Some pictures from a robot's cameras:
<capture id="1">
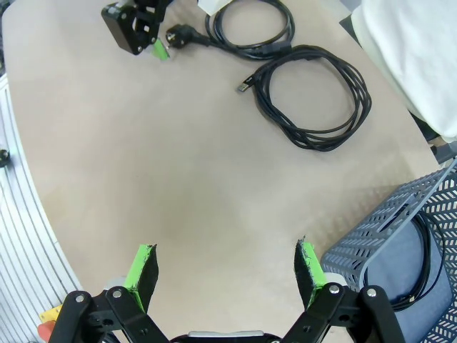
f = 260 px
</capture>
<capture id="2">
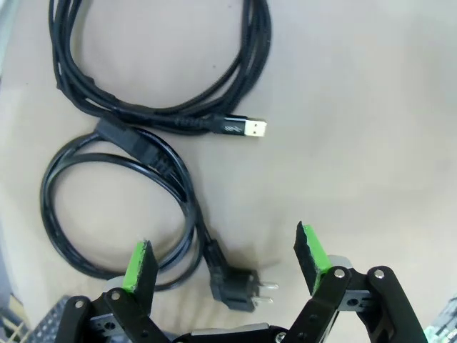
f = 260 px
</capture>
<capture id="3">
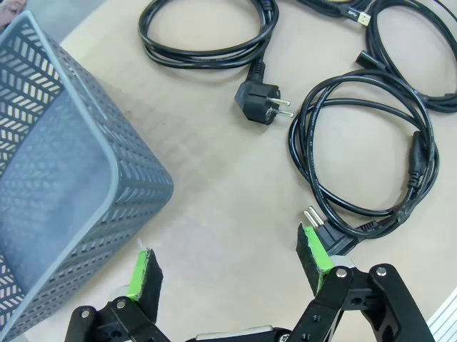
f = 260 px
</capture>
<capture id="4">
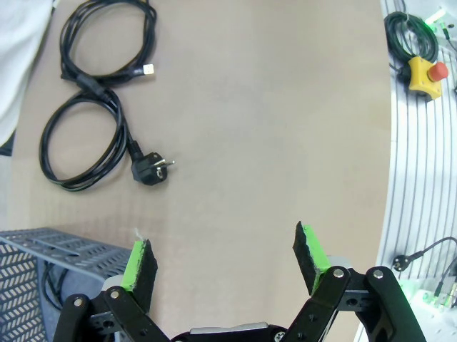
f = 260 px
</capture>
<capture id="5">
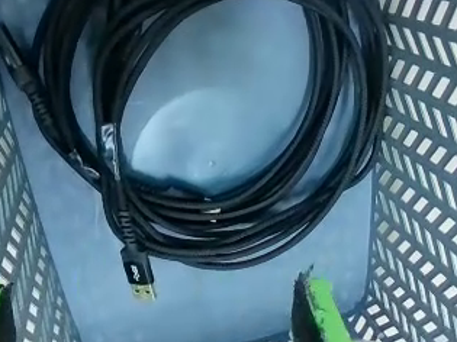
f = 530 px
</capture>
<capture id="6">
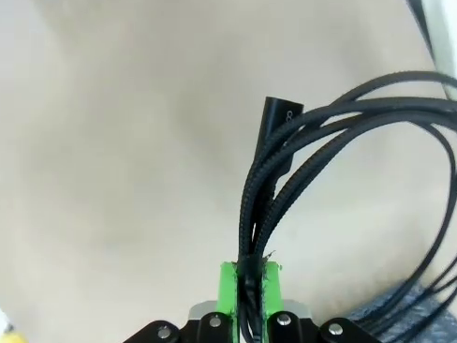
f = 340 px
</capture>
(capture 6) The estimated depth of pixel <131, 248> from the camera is 13.2 inches.
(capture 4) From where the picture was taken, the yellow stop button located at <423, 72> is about 15.9 inches away.
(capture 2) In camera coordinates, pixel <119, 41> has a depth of 6.5 inches.
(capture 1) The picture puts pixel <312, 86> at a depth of 14.4 inches.
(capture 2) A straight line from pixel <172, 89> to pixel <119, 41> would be 2.3 inches long.
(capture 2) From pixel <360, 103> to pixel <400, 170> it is 2.7 inches.
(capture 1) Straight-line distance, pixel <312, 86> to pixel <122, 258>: 14.6 inches.
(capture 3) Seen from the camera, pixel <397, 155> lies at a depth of 9.1 inches.
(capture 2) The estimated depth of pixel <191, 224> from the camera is 7.4 inches.
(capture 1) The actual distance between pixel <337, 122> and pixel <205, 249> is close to 10.4 inches.
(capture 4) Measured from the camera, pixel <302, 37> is 12.9 inches away.
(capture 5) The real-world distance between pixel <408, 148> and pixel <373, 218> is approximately 2.9 inches.
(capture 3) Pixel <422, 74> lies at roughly 9.1 inches from the camera.
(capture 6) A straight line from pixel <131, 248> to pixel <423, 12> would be 14.9 inches long.
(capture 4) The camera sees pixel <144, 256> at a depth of 4.6 inches.
